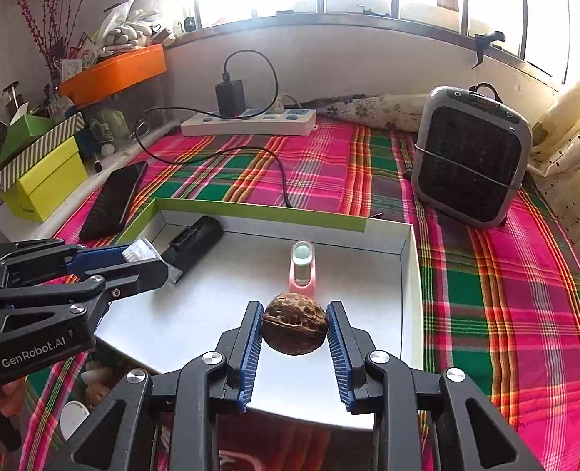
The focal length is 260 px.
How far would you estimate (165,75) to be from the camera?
19.21 inches

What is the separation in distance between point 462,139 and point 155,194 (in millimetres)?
359

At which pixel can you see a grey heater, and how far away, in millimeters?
[471, 157], 187 millimeters

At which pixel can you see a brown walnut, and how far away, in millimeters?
(295, 329), 104 millimeters

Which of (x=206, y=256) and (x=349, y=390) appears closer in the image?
(x=349, y=390)

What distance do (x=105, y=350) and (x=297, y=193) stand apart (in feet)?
0.810

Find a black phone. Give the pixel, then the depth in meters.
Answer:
(115, 201), 0.288 meters

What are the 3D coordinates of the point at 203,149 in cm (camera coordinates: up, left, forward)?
(14.4, 14.5, 39.5)

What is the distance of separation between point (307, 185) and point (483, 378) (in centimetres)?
25.9

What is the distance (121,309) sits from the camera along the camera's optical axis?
18.1 centimetres

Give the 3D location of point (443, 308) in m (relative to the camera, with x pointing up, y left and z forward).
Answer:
(-0.056, -0.119, 0.168)

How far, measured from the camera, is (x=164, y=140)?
1.532 ft

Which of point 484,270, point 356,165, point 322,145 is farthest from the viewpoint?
point 322,145

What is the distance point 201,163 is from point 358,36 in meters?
0.370

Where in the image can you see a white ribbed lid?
(141, 251)

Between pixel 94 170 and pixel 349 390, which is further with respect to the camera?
pixel 94 170

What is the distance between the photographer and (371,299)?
0.586 feet

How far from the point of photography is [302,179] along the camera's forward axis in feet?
0.991

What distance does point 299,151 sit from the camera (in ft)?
1.163

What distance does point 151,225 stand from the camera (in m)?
0.232

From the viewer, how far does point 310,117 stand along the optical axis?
39.9cm
